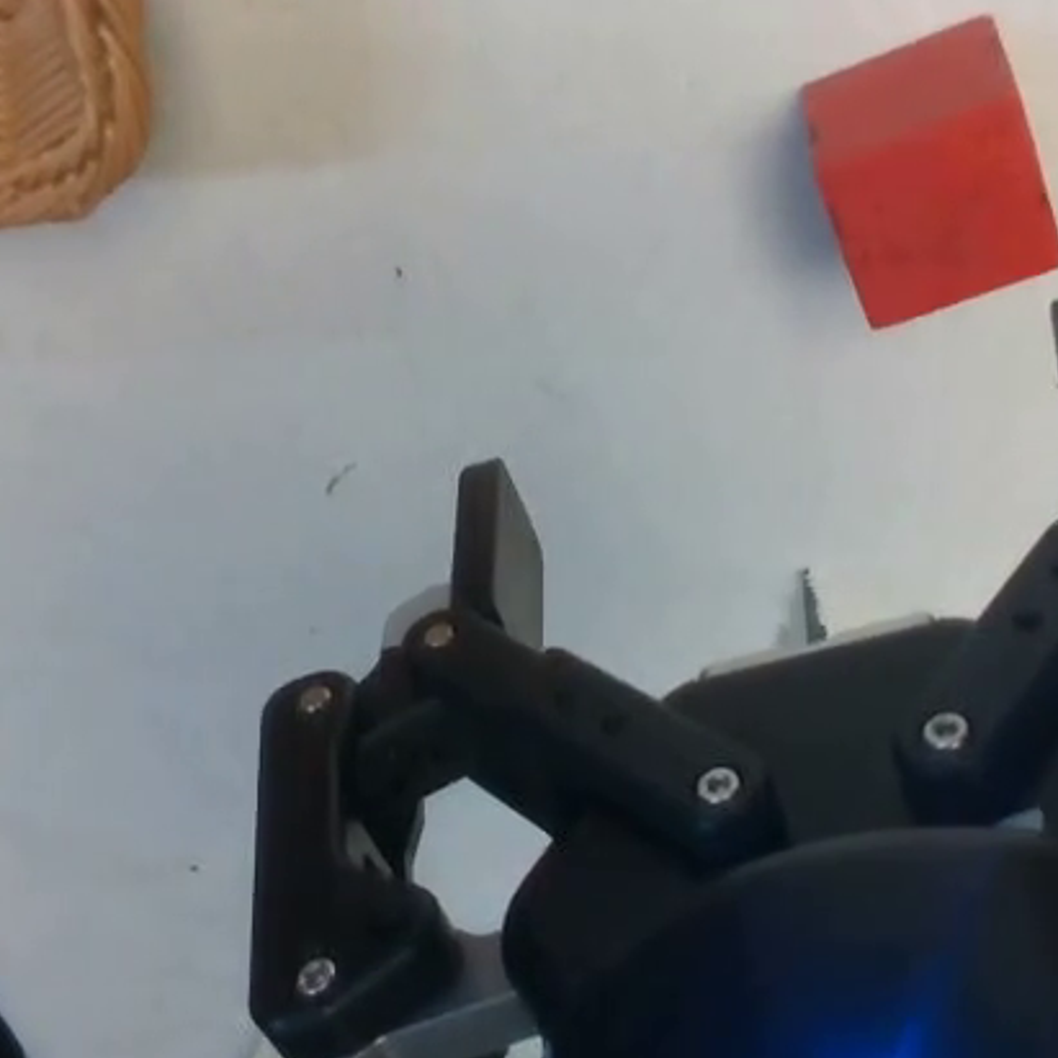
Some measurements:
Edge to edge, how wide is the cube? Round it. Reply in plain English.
2 inches or so.

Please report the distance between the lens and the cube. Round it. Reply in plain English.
The cube sits about 15 inches away.

